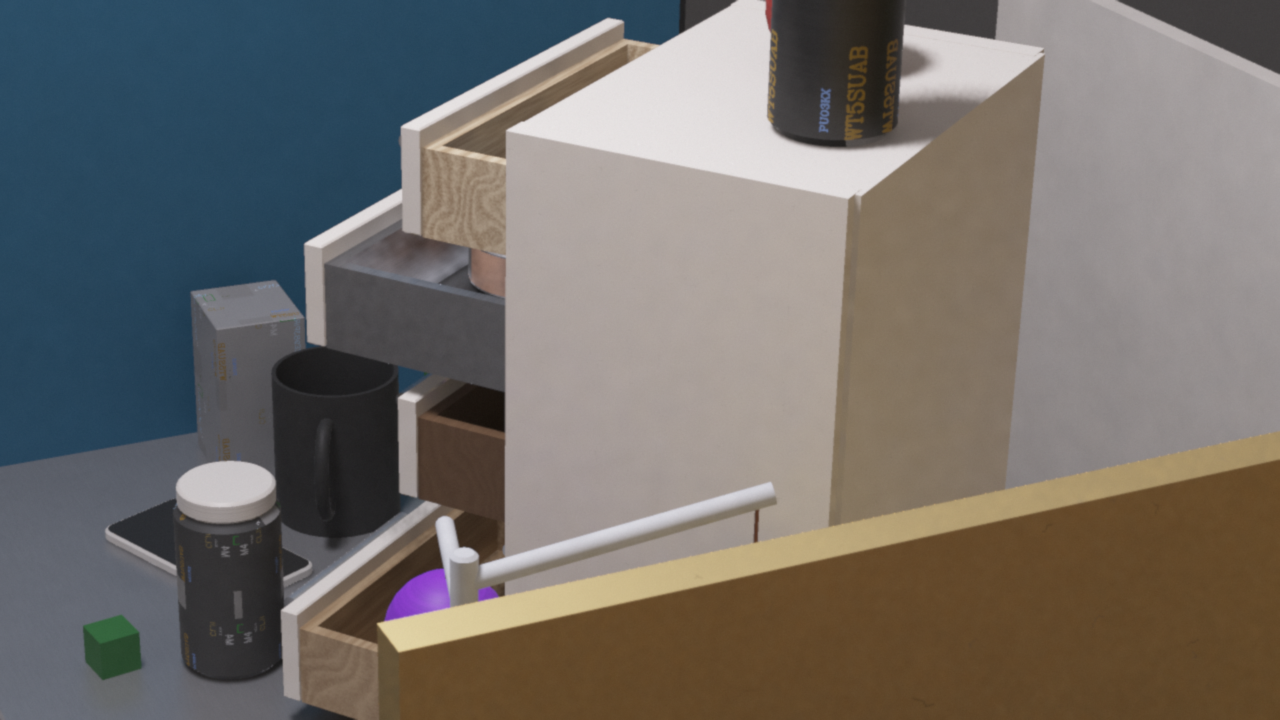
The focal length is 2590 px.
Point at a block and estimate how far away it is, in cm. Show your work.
Position in the image: (112, 647)
Edge pixels: (104, 619), (120, 674)
Apparent span = sqrt((120 - 104)^2 + (674 - 619)^2) = 57 px
Physical span: about 3.7 cm
Distance from the camera = focal length * physical span / apparent span = 2590 * 3.7 / 57 = 168.1 cm
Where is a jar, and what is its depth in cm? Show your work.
Position in the image: (229, 569)
Edge pixels: (224, 461), (235, 678)
Apparent span = sqrt((235 - 224)^2 + (678 - 461)^2) = 217 px
Physical span: about 14.1 cm
Distance from the camera = focal length * physical span / apparent span = 2590 * 14.1 / 217 = 168.3 cm
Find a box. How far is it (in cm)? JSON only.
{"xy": [240, 367], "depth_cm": 190.4}
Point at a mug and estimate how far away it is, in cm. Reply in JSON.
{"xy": [335, 442], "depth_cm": 183.8}
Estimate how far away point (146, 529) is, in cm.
185.7
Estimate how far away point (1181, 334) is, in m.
2.066
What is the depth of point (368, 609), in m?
1.670
